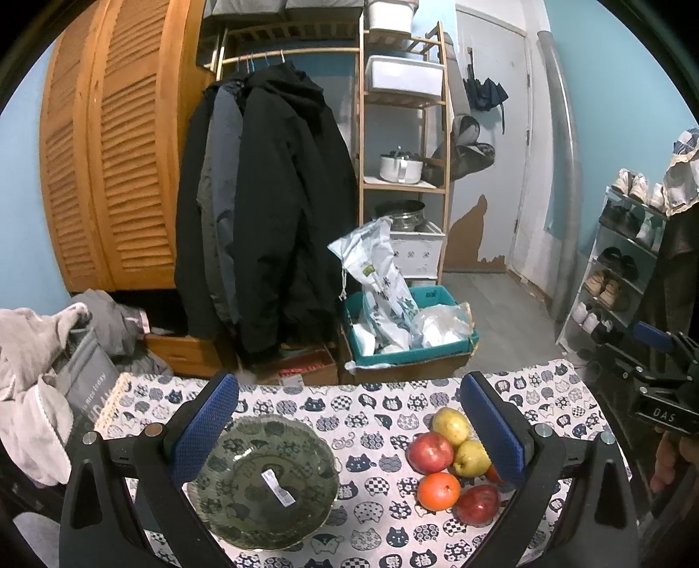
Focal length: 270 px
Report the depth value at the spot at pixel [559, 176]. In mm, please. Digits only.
1229
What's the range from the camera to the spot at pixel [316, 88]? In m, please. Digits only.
0.593
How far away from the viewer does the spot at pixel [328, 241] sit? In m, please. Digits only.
0.683
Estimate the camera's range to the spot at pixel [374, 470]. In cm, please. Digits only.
35.8
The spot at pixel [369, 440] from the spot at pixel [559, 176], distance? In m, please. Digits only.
1.898
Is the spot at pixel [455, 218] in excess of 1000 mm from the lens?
yes
